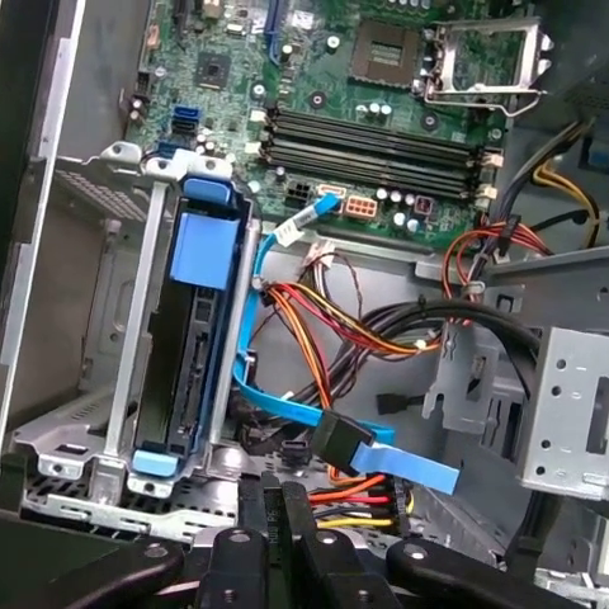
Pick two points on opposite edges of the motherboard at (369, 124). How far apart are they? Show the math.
Physical size ≈ 24.7 cm
Edge pixels: (128, 124), (504, 124)
Size in the image = 504 - 128 = 376 px
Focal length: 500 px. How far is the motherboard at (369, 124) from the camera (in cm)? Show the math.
Depth = focal length * physical size / size in the image = 500 * 24.7 / 376 = 32.8 cm
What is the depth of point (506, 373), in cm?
33.4
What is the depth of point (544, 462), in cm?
18.4
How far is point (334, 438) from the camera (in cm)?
17.4
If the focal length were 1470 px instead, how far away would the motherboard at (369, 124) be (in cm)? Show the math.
Depth = focal length * physical size / size in the image = 1470 * 24.7 / 376 = 96.6 cm
